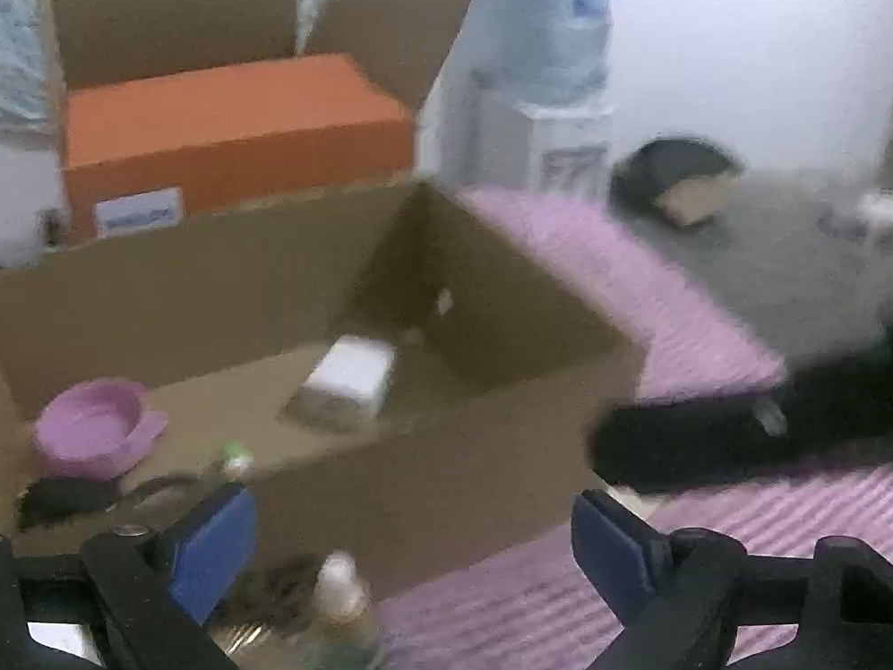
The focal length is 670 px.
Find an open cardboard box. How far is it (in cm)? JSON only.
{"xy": [485, 474], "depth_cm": 28.2}
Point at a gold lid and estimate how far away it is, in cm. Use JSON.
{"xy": [268, 606], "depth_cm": 26.6}
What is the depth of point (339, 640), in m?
0.21
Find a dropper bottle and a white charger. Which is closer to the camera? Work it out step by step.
Dropper bottle: pixel (343, 601), depth ≈ 20.7 cm
White charger: pixel (343, 380), depth ≈ 39.5 cm
Compare the depths: 20.7 < 39.5
Answer: dropper bottle
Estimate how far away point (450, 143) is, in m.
1.68
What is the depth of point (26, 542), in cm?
18.5
